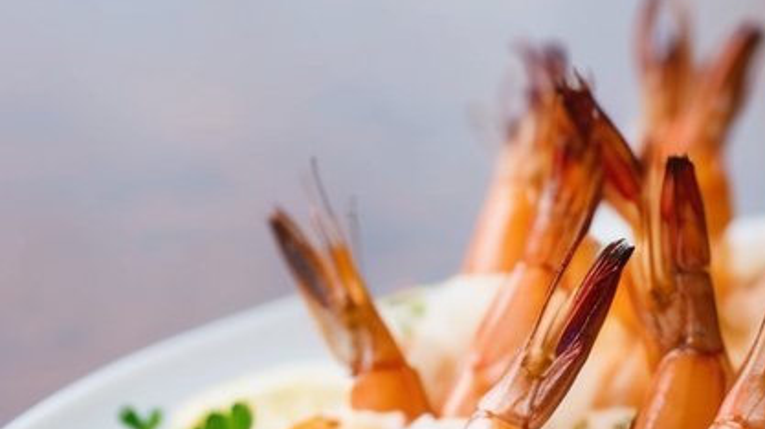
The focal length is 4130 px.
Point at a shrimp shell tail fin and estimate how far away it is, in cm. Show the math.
Pixel: (343, 303)
Edge pixels: (287, 211), (415, 413)
Size in the image = √((415 − 287)² + (413 − 211)²) = 239 px
True size ≈ 4.3 cm
Depth = focal length × true size / size in the image = 4130 × 4.3 / 239 = 74.3 cm
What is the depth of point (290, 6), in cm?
110.0
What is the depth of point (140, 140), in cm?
101.2
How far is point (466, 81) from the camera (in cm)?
104.9
